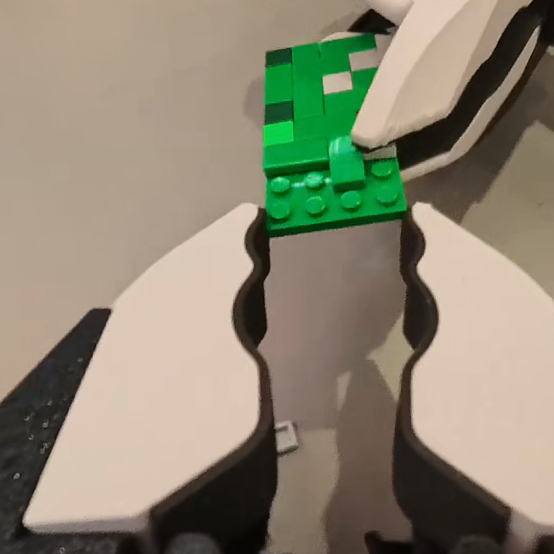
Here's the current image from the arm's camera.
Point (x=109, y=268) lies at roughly 205 millimeters from the camera.
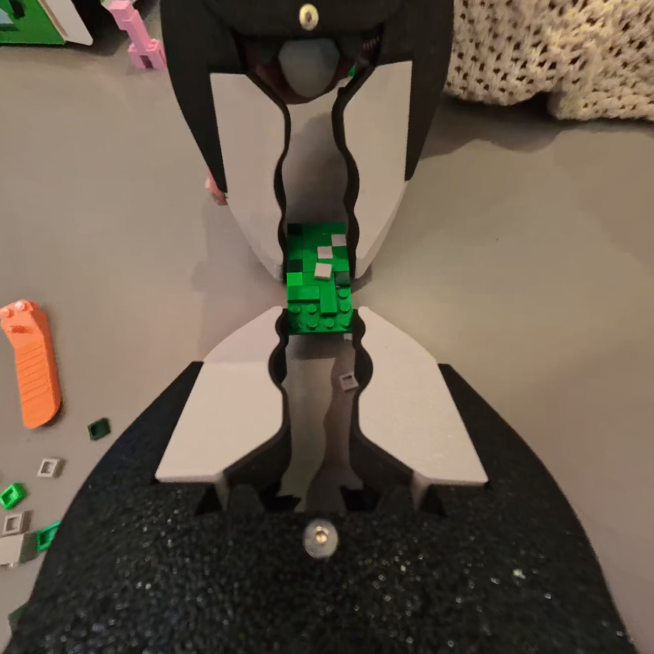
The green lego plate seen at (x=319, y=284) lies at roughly 148 millimeters from the camera.
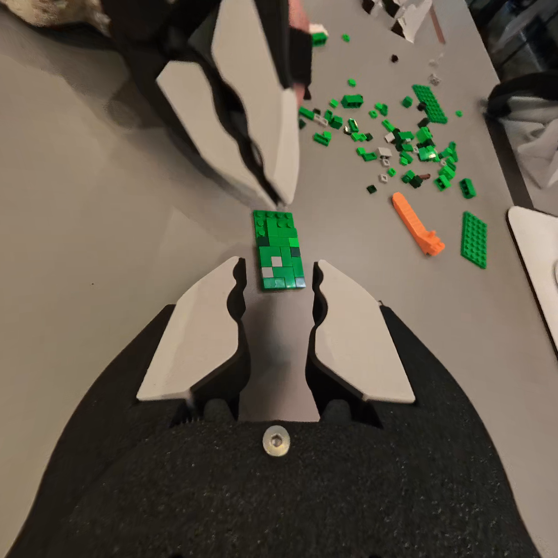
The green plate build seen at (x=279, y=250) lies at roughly 173 millimeters from the camera.
